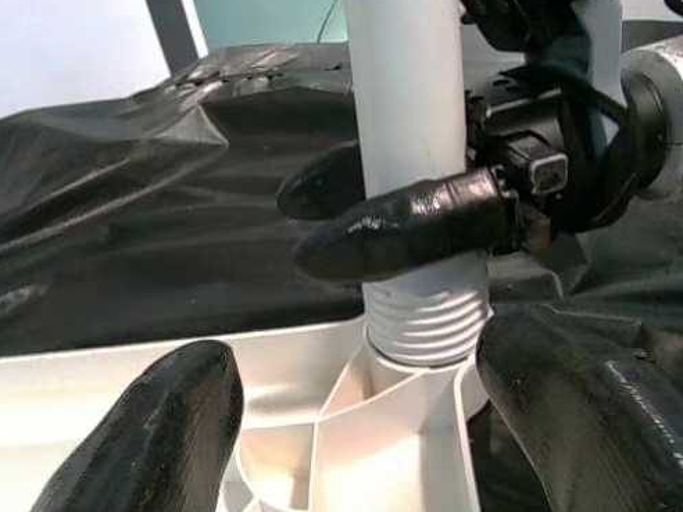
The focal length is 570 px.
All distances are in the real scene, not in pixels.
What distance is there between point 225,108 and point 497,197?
37.4 centimetres

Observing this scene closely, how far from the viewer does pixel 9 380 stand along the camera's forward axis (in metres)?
0.248

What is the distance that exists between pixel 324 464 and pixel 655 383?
159 millimetres

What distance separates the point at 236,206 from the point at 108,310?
0.120 meters

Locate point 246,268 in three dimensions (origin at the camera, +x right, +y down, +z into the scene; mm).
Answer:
(-58, 9, 342)

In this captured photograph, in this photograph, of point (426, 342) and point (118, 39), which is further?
point (118, 39)

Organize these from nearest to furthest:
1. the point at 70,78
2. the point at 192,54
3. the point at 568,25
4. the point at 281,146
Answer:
the point at 568,25, the point at 281,146, the point at 70,78, the point at 192,54

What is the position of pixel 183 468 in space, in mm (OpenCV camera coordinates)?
(-20, 27, 69)

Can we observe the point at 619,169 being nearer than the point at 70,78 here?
Yes

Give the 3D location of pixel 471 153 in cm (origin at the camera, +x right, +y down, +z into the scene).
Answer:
(4.8, -3.8, 21.4)

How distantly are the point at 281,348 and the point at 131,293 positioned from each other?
0.134 metres

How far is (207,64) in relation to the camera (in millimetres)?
683

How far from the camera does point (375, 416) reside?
220 millimetres

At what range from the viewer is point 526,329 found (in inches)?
3.72

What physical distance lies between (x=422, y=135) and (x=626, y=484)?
0.148 m

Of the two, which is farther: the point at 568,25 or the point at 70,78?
the point at 70,78

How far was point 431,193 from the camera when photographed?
0.643ft

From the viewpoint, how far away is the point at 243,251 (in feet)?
1.171

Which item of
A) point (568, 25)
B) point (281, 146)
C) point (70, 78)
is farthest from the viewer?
point (70, 78)

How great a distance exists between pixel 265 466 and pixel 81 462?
0.165 meters

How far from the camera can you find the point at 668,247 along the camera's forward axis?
306 millimetres

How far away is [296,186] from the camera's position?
9.78 inches

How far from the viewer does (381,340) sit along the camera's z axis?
0.240m
